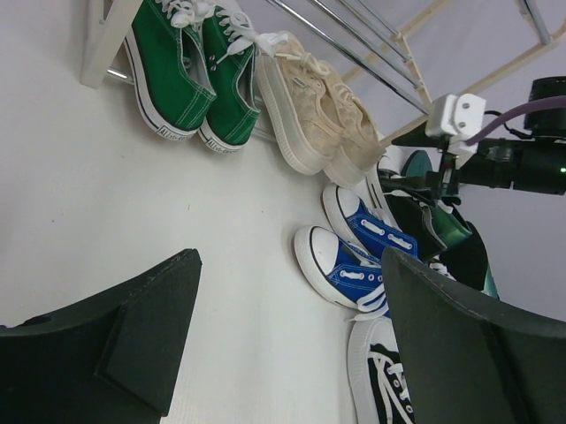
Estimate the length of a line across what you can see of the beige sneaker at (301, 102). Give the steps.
Actual size ≈ 10.4 cm
Opposite edges: (268, 114), (335, 91)
Size in pixels = √((335 − 268)² + (114 − 91)²) = 71 px
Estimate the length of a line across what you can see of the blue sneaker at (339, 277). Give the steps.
Actual size ≈ 8.7 cm
Opposite edges: (327, 300), (356, 246)
Size in pixels = √((356 − 327)² + (300 − 246)²) = 61 px
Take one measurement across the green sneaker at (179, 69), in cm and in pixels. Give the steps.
Actual size ≈ 7.8 cm
Opposite edges: (132, 70), (205, 69)
Size in pixels = √((205 − 132)² + (70 − 69)²) = 73 px
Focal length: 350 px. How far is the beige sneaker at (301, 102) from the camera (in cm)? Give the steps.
Distance from the camera = focal length × actual size ÷ size in pixels = 350 × 10.4 ÷ 71 = 51.3 cm
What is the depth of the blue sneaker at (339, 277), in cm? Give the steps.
Distance from the camera = focal length × actual size ÷ size in pixels = 350 × 8.7 ÷ 61 = 49.9 cm
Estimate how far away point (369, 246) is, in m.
0.563
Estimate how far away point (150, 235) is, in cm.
34.5
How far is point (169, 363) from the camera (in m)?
0.113
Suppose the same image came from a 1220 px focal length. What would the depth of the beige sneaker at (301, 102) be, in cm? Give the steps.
Distance from the camera = focal length × actual size ÷ size in pixels = 1220 × 10.4 ÷ 71 = 178.7 cm
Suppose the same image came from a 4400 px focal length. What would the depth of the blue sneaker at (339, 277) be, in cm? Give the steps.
Distance from the camera = focal length × actual size ÷ size in pixels = 4400 × 8.7 ÷ 61 = 627.5 cm
